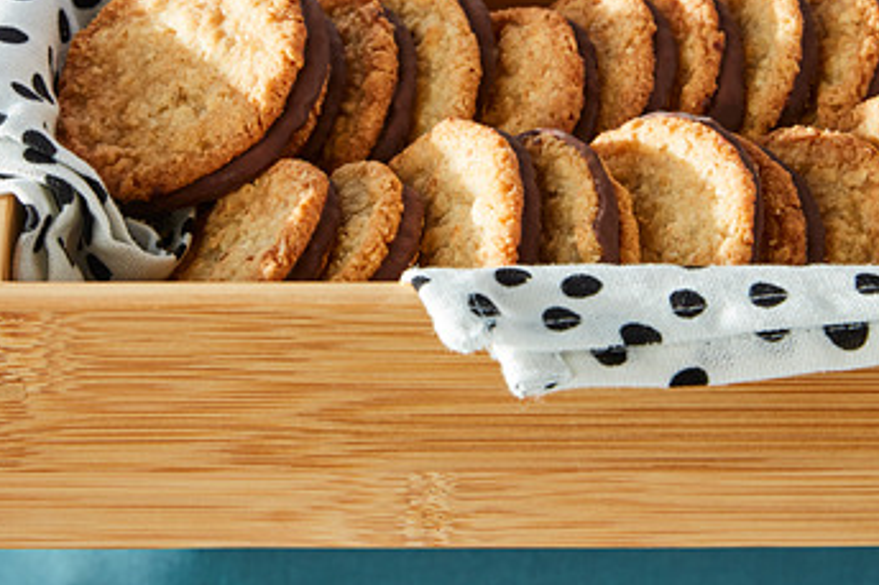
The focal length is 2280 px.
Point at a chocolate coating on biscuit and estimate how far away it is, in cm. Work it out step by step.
Pixel: (277, 129)
Edges: (144, 215), (330, 24)
Size in the image = sqrt((330 - 144)^2 + (215 - 24)^2) = 267 px
Real size ≈ 7.4 cm
Distance = focal length * real size / size in the image = 2280 * 7.4 / 267 = 63.2 cm
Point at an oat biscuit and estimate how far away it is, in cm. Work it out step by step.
Pixel: (192, 80)
Edges: (77, 151), (315, 3)
Size in the image = sqrt((315 - 77)^2 + (151 - 3)^2) = 280 px
Real size ≈ 7.9 cm
Distance = focal length * real size / size in the image = 2280 * 7.9 / 280 = 64.3 cm
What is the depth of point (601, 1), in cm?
68.1
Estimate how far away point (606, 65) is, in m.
0.672
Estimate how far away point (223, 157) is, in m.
0.625
